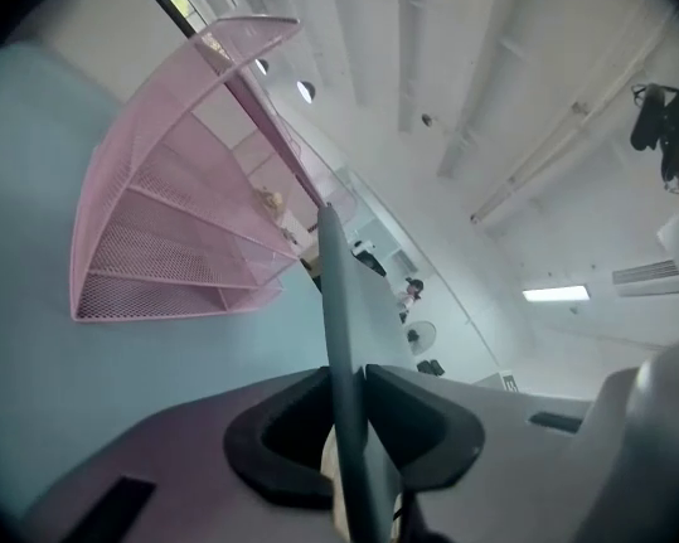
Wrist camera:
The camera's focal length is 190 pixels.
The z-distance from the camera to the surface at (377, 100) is 2928 mm.
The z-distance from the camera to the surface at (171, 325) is 192 mm.
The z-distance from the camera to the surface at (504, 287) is 2981 mm.
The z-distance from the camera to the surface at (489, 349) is 2926 mm.
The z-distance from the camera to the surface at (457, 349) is 3127 mm.
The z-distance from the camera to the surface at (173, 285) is 227 mm.
